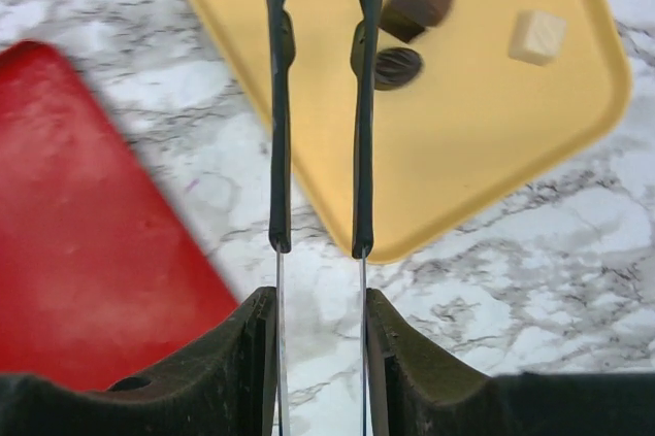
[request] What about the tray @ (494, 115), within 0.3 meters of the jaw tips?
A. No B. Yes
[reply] B
